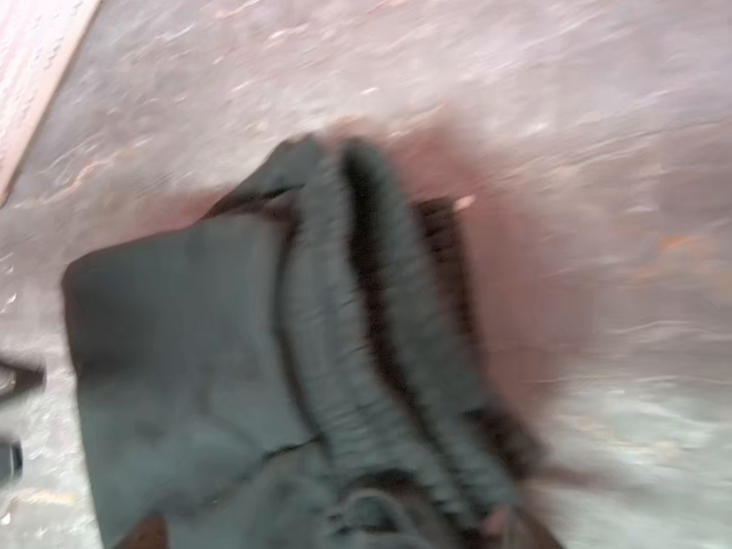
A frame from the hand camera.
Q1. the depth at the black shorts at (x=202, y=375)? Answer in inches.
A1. 8.0 in

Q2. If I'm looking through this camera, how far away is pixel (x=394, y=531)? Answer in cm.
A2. 15.4 cm

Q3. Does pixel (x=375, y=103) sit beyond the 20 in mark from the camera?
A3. no

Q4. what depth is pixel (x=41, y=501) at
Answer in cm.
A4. 30.4 cm

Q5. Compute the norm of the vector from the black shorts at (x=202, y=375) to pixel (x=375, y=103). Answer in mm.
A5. 186 mm

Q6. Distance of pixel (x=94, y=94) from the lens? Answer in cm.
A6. 39.3 cm

